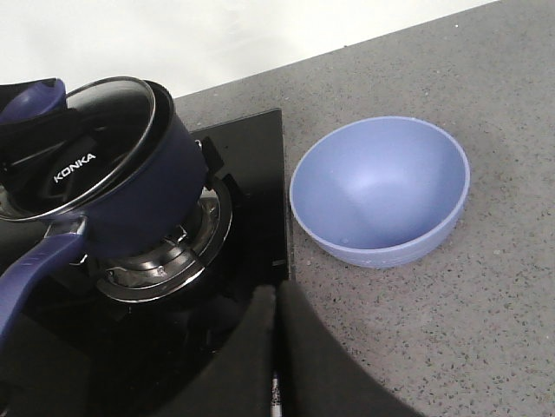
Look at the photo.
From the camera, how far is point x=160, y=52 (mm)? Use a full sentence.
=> From the lens, point x=160, y=52 is about 617 mm away.
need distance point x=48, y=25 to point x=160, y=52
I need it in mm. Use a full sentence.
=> From point x=48, y=25 to point x=160, y=52 it is 149 mm.
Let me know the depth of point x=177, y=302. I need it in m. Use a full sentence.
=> In camera coordinates, point x=177, y=302 has a depth of 0.427 m.
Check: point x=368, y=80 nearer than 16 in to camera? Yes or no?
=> no
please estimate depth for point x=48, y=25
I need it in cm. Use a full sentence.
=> Point x=48, y=25 appears at a camera distance of 58.1 cm.
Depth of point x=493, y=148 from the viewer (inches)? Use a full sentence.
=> The range from the camera to point x=493, y=148 is 17.0 in.
